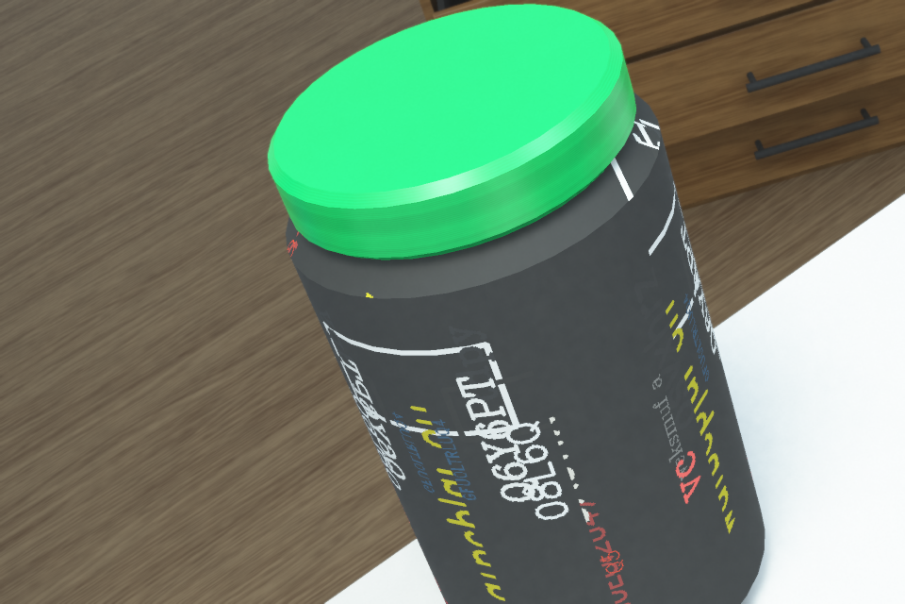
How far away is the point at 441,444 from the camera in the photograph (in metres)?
0.30

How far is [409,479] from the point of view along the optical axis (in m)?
0.31

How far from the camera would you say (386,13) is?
9.197 ft

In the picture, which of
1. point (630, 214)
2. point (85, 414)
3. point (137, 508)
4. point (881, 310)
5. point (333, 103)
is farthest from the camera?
point (85, 414)

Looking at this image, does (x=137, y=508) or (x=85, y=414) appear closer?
(x=137, y=508)

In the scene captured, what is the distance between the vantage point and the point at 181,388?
2.00m

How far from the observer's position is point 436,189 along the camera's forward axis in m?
0.26

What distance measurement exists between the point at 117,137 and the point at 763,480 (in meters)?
2.48

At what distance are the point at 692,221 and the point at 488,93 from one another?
1695 millimetres

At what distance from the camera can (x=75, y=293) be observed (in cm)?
230.4

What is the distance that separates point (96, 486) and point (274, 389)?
25.2 centimetres

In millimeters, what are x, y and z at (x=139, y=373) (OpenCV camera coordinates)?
(-429, 98, 2067)

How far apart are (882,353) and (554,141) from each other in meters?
0.17

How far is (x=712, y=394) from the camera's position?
315mm

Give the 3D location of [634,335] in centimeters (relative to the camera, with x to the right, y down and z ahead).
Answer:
(3.5, 0.6, 28.8)

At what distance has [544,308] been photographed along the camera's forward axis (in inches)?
10.84

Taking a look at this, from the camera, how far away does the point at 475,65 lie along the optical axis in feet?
0.97

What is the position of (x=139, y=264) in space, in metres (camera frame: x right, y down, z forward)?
(-0.482, -0.057, 2.317)

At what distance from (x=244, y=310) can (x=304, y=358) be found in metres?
0.18

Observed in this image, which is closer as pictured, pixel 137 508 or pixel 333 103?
pixel 333 103

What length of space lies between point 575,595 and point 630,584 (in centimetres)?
1.2

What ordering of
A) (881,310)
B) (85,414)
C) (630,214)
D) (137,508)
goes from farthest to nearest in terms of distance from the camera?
1. (85,414)
2. (137,508)
3. (881,310)
4. (630,214)
